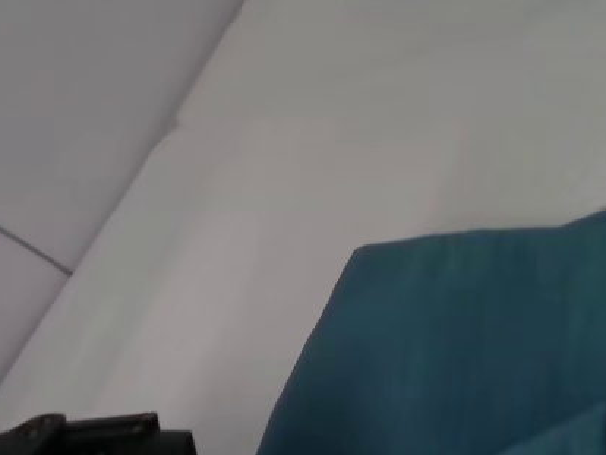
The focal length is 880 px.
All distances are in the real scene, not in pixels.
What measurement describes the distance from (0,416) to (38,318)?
107 millimetres

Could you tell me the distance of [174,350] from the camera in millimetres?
609

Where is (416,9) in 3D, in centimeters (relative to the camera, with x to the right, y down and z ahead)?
(8.1, -15.7, 62.9)

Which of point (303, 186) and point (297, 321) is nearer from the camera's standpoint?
point (297, 321)

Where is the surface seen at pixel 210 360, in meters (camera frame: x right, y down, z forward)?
(-0.057, 0.083, 0.558)

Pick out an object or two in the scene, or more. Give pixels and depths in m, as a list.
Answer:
- bench (480, 54): 0.522 m

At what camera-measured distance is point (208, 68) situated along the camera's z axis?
3.112 feet

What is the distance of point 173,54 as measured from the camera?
0.954m

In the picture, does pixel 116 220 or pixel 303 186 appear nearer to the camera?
pixel 303 186

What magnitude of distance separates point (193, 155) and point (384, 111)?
0.945ft

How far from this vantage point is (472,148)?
47.0 cm

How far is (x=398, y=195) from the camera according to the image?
1.634 feet

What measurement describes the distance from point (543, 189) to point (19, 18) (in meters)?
0.625

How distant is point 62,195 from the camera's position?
88.8cm

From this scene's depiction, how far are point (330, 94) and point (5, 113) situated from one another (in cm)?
36.2

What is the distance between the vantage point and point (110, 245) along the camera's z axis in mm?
852

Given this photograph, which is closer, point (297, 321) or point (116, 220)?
point (297, 321)

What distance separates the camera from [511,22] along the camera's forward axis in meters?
0.516
